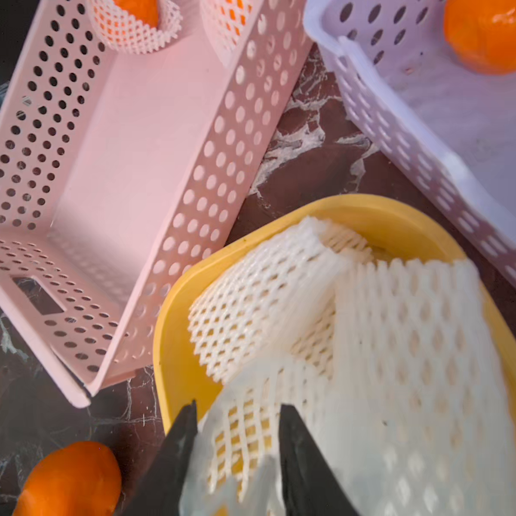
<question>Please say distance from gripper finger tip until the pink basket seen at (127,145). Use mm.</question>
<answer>292</answer>
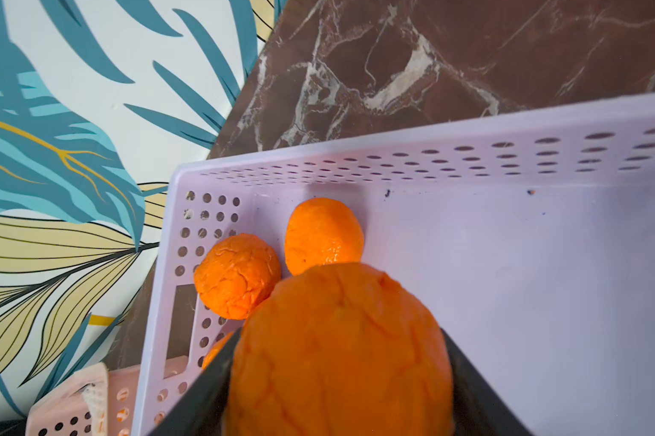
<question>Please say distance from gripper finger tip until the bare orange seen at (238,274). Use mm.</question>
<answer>147</answer>
